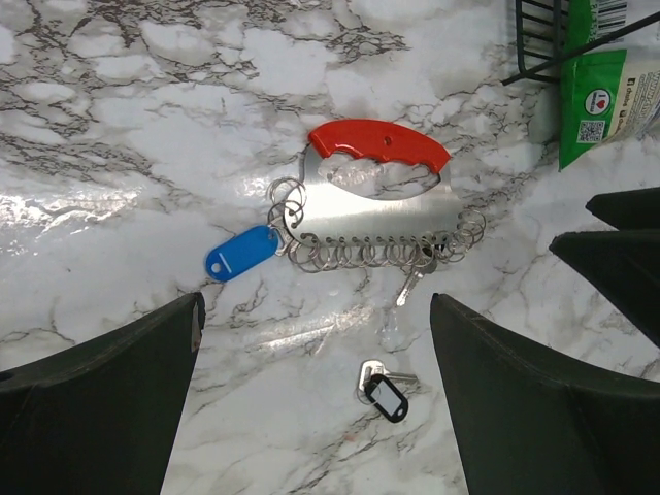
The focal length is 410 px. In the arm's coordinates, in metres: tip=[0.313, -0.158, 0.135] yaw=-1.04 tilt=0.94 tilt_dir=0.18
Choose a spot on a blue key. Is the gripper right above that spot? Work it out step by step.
Blue key: at (251, 248)
Going straight down, the gripper lands at: (242, 280)
Error right in the image: about 0.005 m
Error up in the image: about 0.020 m
Image right, in the arm's axes = (cos(yaw), sin(yaw)) = (cos(-1.04), sin(-1.04)) = (0.506, -0.862)
Image up, in the arm's axes = (-sin(yaw), cos(yaw)) = (0.862, 0.506)
Move = error right * image right + error up * image up = 0.005 * (0.506, -0.862) + 0.020 * (0.862, 0.506) = (0.020, 0.006) m
New position = tip + move = (0.313, -0.158) + (0.020, 0.006) = (0.333, -0.152) m
Length of the move = sqrt(0.020^2 + 0.006^2) = 0.021 m
Lined up (within 0.02 m)? 0.021 >= 0.02, so no
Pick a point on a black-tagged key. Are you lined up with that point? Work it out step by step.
Black-tagged key: at (382, 392)
Going straight down, the gripper lands at: (242, 280)
Error right in the image: about 0.105 m
Error up in the image: about -0.088 m
Image right, in the arm's axes = (cos(yaw), sin(yaw)) = (cos(-1.04), sin(-1.04)) = (0.506, -0.862)
Image up, in the arm's axes = (-sin(yaw), cos(yaw)) = (0.862, 0.506)
Move = error right * image right + error up * image up = 0.105 * (0.506, -0.862) + (-0.088) * (0.862, 0.506) = (-0.023, -0.135) m
New position = tip + move = (0.313, -0.158) + (-0.023, -0.135) = (0.290, -0.293) m
Length of the move = sqrt((-0.023)^2 + (-0.135)^2) = 0.137 m
Lined up (within 0.02 m)? 0.137 >= 0.02, so no
